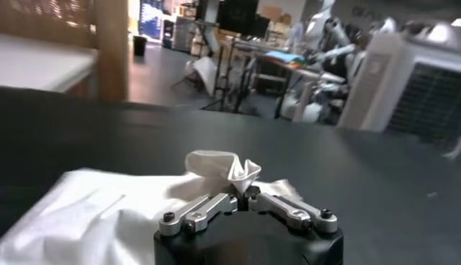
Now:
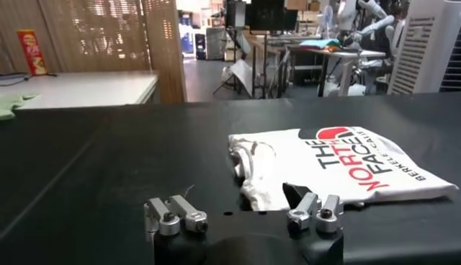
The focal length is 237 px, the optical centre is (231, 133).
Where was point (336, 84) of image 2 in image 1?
[295, 100]
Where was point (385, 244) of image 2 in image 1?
out of view
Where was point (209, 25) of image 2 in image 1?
[181, 14]
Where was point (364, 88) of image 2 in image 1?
[319, 107]
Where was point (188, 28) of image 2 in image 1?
[158, 12]
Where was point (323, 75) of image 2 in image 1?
[284, 88]
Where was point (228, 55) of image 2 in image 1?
[195, 49]
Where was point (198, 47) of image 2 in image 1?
[165, 34]
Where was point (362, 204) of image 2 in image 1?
out of view
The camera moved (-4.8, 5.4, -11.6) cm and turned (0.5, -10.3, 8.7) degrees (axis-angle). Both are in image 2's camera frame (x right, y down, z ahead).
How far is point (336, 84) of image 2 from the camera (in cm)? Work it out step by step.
In image 1: (295, 100)
Lens distortion: small
Corrected for the turn = (295, 100) rotated by (-0.5, 10.3, -8.7) degrees = (337, 87)
Disparity in y = 87 − 84 = 3 px, too small to triangulate
Estimated depth ≈ 287.6 cm
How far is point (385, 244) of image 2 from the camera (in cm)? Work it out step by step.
In image 1: out of view, so can't triangulate
Estimated depth ≈ 27.4 cm
